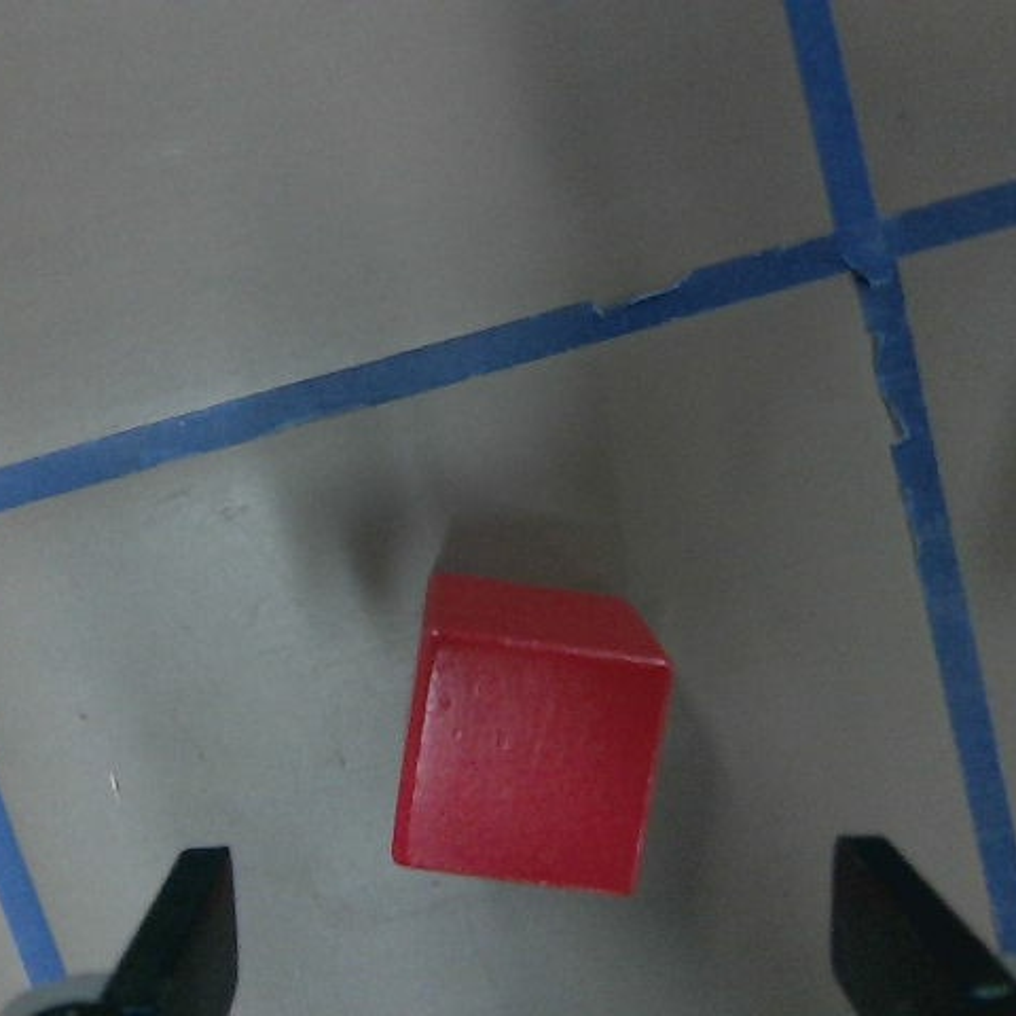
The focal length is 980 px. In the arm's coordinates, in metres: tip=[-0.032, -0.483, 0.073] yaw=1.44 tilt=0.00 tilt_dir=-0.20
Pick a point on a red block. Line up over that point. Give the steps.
Red block: at (540, 703)
Spot straight below the gripper: (515, 793)
Offset right in the picture ≈ 0.005 m
Offset up in the picture ≈ 0.018 m
Picture right, in the arm's axes = (cos(yaw), sin(yaw)) = (cos(1.44), sin(1.44)) = (0.130, 0.991)
Picture up, in the arm's axes = (-sin(yaw), cos(yaw)) = (-0.991, 0.130)
Move = offset right · picture right + offset up · picture up = 0.005 · (0.130, 0.991) + 0.018 · (-0.991, 0.130) = (-0.017, 0.007) m
Goal = tip + move = (-0.032, -0.483) + (-0.017, 0.007) = (-0.049, -0.476) m
Distance to move = √((-0.017)² + 0.007²) = 0.018 m
Lined up before the move (within 0.02 m)? 0.018 < 0.02, so yes
